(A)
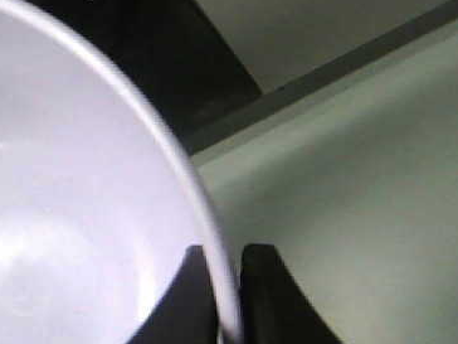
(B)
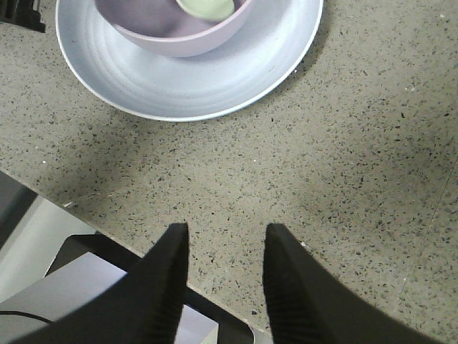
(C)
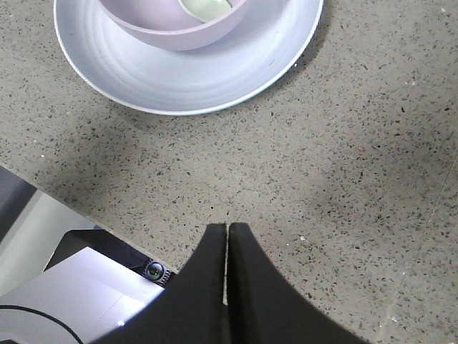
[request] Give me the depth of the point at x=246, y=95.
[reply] Approx. 25.8 centimetres
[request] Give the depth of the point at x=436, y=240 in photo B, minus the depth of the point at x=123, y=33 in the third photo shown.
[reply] -5.6 centimetres
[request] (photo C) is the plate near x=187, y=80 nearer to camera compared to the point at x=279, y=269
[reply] No
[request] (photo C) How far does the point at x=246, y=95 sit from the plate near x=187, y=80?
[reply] Approx. 5.9 centimetres
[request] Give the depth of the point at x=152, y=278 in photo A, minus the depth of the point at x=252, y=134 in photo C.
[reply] -13.2 centimetres
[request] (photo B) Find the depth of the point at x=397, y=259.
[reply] Approx. 24.7 centimetres
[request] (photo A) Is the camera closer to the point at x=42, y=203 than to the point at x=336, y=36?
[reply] Yes
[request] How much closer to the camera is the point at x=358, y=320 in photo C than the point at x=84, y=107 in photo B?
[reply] 6.3 centimetres
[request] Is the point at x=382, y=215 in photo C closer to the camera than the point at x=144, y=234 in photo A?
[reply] No
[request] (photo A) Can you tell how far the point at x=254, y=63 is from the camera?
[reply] Approx. 100.2 centimetres
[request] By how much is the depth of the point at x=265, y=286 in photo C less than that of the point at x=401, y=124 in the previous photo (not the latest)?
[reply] 19.7 centimetres
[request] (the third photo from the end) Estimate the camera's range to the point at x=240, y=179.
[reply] Approx. 120.7 centimetres
